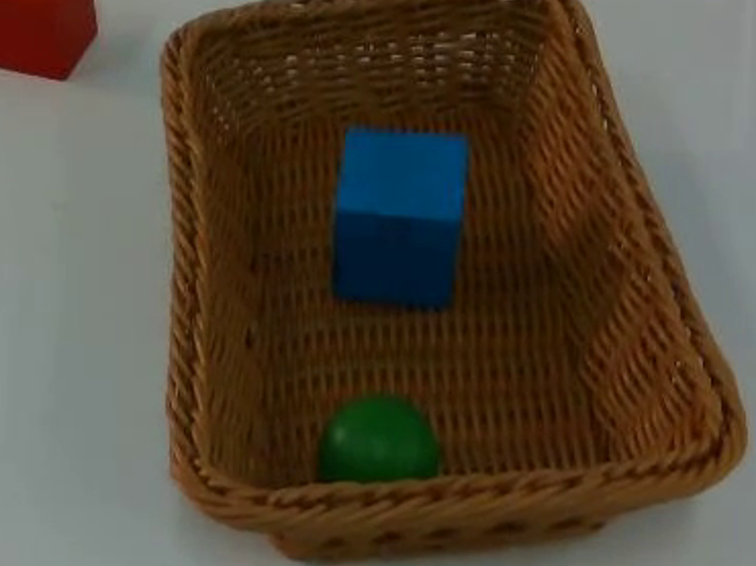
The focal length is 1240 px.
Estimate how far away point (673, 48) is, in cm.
65.2
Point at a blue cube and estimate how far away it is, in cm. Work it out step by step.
Pixel: (399, 217)
Edge pixels: (389, 302), (407, 132)
Size in pixels = sqrt((407 - 389)**2 + (302 - 132)**2) = 171 px
Real size ~ 7.0 cm
Depth = focal length * real size / size in pixels = 1240 * 7.0 / 171 = 50.8 cm
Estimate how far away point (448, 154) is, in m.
0.505
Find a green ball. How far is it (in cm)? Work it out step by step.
Pixel: (379, 442)
Edge pixels: (319, 442), (433, 435)
Size in pixels = sqrt((433 - 319)**2 + (442 - 435)**2) = 114 px
Real size ~ 4.1 cm
Depth = focal length * real size / size in pixels = 1240 * 4.1 / 114 = 44.6 cm
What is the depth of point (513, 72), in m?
0.593
